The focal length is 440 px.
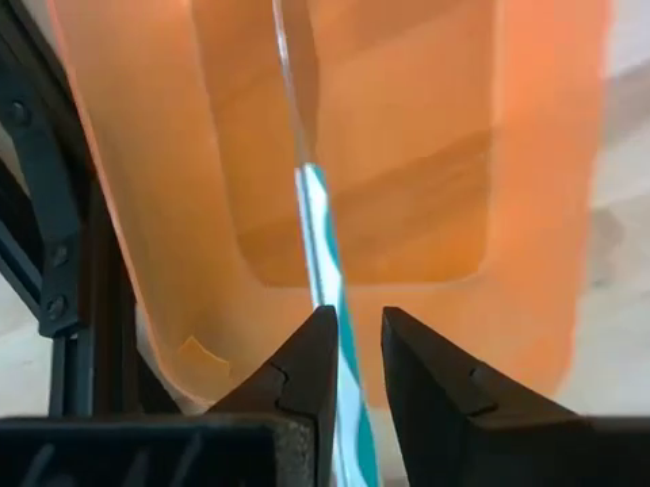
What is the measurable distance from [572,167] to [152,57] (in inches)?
6.38

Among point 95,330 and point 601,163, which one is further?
point 601,163

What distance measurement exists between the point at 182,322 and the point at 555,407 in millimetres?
136

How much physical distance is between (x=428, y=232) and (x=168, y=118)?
4.49 inches

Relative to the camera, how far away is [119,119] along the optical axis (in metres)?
0.132

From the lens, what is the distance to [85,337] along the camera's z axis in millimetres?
146

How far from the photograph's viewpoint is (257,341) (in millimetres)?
215

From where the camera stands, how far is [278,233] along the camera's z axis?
7.80 inches

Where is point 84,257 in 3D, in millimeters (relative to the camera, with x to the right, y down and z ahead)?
(-86, 5, 155)

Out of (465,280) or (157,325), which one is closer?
(157,325)

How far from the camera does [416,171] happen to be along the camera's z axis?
0.587ft

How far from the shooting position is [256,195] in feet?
0.629

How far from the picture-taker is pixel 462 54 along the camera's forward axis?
0.159 m

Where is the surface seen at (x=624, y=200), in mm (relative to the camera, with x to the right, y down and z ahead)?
(118, -17, 173)

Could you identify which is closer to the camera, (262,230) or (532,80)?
(532,80)

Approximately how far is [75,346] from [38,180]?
0.213 feet

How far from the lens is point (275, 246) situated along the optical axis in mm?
201

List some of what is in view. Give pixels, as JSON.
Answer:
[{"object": "blue-handled knife", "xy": [325, 276]}]
